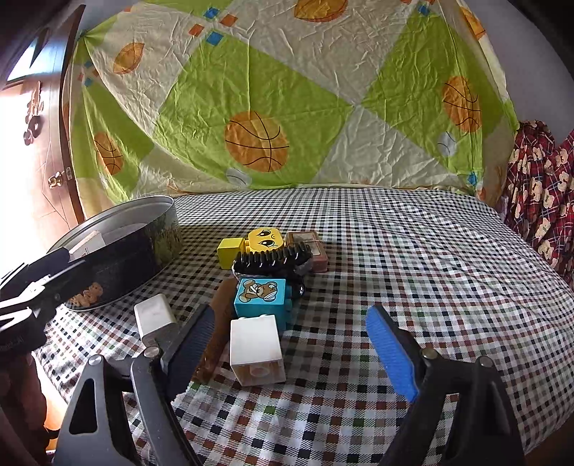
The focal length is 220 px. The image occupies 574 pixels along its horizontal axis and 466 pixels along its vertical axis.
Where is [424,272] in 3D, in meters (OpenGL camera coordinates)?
(0.156, -0.030, -0.218)

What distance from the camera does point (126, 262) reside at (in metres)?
0.20

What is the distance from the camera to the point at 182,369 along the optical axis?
0.07 meters

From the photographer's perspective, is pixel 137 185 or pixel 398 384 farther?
pixel 137 185

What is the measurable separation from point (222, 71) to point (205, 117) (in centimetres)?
12.6

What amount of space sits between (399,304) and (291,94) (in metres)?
0.47

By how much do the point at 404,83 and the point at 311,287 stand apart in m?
0.51

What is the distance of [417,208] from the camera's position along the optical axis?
38.0 cm

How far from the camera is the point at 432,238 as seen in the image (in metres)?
0.28

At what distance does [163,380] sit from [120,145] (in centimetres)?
74.3

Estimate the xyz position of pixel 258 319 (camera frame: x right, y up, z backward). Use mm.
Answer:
(-21, -50, -143)

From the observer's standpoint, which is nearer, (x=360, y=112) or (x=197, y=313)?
(x=197, y=313)

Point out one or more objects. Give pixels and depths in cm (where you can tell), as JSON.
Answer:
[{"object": "yellow cube", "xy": [230, 251], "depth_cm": 24.3}, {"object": "small brown case", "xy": [321, 260], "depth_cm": 23.4}, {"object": "brown stick", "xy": [216, 333]}]

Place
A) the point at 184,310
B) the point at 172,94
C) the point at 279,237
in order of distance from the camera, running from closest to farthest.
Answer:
the point at 184,310, the point at 279,237, the point at 172,94

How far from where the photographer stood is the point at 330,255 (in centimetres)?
26.7

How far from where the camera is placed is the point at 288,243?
0.26 m

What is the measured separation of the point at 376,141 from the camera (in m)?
0.45

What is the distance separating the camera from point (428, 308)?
0.17 metres
